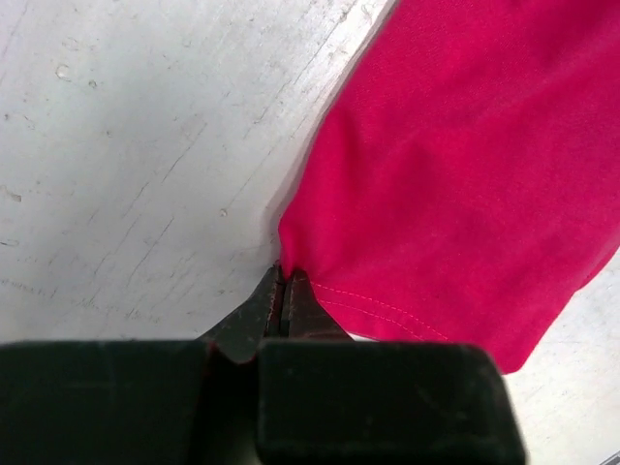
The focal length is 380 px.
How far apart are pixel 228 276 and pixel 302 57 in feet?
0.27

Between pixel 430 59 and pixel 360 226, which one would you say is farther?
pixel 360 226

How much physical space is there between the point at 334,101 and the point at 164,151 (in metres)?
0.06

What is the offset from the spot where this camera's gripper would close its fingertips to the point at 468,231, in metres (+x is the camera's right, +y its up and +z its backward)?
(0.071, 0.019, -0.001)

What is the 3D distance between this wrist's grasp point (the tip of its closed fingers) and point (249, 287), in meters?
0.02

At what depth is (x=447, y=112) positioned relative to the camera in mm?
128

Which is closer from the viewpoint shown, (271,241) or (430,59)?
(430,59)

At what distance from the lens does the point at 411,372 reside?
0.03 metres

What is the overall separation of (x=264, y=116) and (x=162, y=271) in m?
0.07

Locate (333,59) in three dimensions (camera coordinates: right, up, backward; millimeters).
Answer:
(10, 54, -116)

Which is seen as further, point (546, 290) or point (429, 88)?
point (546, 290)

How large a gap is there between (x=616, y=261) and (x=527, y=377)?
8.4 cm

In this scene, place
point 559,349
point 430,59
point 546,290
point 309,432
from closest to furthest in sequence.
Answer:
point 309,432, point 430,59, point 546,290, point 559,349

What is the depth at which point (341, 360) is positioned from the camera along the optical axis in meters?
0.03

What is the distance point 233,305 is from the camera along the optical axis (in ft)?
0.50

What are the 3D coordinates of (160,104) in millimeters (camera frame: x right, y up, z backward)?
(-42, 39, -111)

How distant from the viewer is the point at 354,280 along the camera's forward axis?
0.15 m

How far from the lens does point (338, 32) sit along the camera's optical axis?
0.369 ft

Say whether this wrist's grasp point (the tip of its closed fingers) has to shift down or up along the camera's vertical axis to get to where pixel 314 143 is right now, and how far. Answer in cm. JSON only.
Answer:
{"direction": "up", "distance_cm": 4.8}

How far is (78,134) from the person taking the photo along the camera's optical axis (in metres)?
0.11

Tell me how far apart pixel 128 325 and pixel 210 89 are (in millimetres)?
94

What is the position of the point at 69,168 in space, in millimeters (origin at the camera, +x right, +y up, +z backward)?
(-71, 21, -114)

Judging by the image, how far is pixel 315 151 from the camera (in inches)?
5.00

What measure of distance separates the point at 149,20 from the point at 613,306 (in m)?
0.26

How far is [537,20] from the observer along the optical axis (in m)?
0.12

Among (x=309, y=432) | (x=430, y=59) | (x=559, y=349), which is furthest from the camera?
(x=559, y=349)

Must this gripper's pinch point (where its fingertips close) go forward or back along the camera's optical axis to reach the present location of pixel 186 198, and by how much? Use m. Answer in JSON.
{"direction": "back", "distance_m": 0.022}
